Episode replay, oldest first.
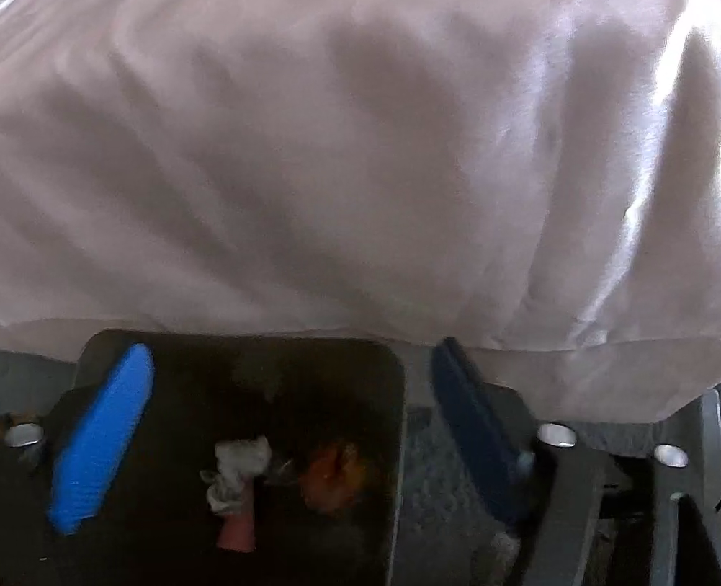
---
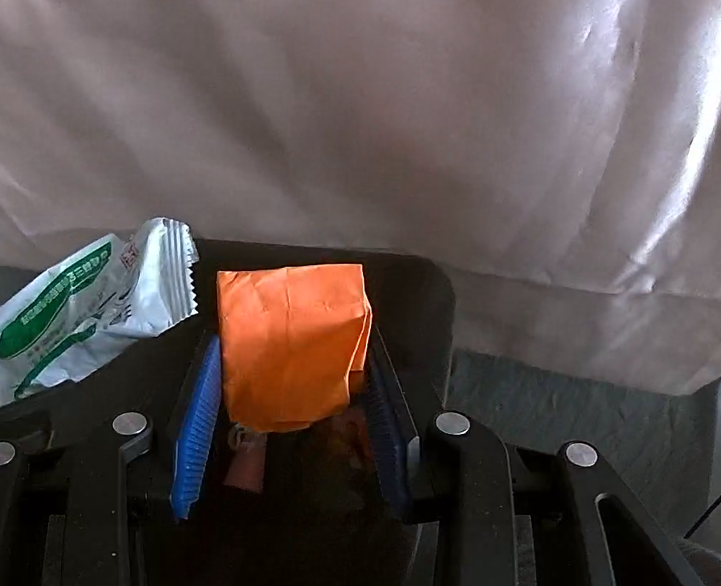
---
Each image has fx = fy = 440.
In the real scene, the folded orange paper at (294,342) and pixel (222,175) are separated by 11 centimetres, point to point.
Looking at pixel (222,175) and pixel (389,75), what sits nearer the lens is pixel (389,75).
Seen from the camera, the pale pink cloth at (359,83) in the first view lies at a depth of 10 centimetres.
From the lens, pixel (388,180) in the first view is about 13 centimetres away.
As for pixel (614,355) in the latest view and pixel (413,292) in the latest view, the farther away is pixel (614,355) in the latest view.
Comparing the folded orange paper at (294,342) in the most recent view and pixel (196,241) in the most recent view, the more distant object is pixel (196,241) in the most recent view.
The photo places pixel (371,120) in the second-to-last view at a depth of 11 centimetres.
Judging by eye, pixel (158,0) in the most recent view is 11 centimetres from the camera.
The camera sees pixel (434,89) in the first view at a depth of 10 centimetres.
